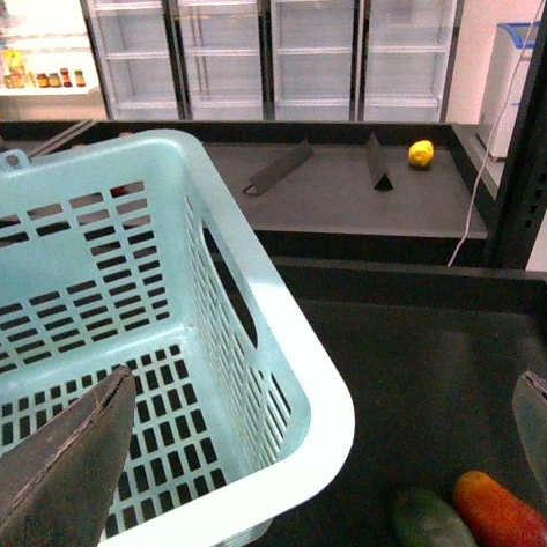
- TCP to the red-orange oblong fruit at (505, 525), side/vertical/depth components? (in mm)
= 197 right, 339 down, 180 forward
